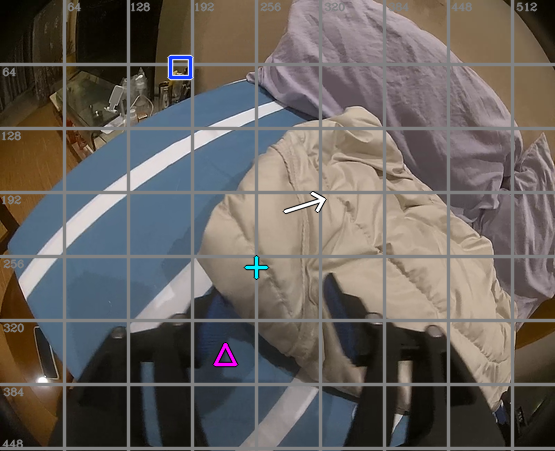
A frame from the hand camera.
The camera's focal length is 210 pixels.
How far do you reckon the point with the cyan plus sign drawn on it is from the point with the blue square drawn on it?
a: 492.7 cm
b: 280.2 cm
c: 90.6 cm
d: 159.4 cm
c
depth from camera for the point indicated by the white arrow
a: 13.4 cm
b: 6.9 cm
a
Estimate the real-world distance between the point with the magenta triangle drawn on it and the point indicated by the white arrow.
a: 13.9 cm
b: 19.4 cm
a
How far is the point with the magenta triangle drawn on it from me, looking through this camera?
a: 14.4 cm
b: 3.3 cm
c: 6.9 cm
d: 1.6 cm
a
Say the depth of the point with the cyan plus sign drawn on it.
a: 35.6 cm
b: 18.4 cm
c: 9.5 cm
c
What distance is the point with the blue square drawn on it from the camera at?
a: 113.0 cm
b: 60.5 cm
b
